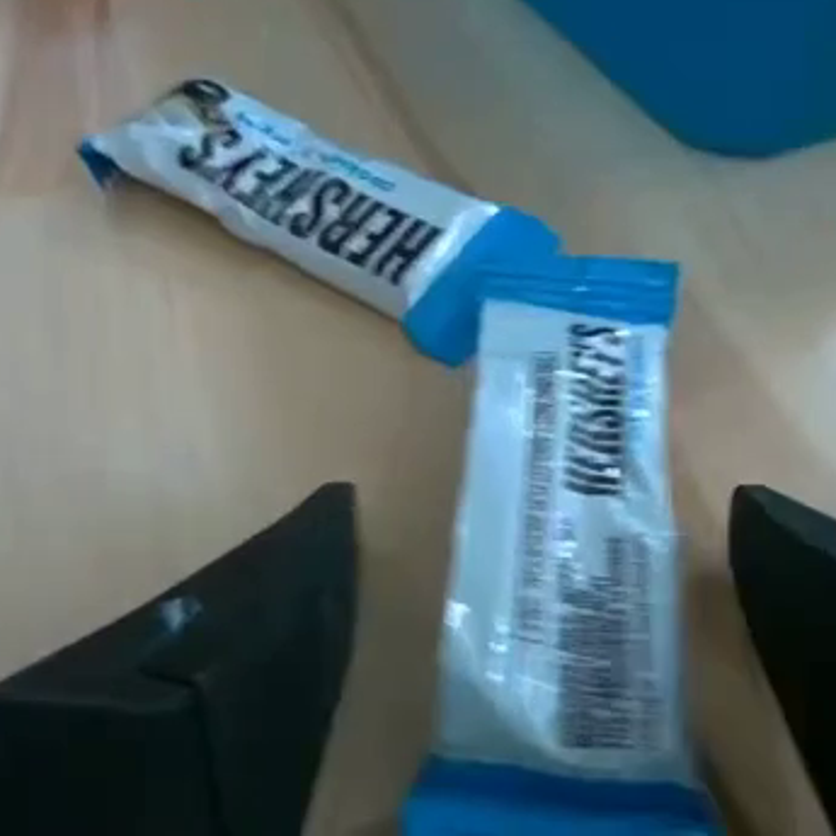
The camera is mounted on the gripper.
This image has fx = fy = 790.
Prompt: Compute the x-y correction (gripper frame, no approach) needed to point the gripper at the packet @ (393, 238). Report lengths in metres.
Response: left 0.028 meters / up 0.033 meters

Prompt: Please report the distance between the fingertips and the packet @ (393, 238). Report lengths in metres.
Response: 0.061 meters

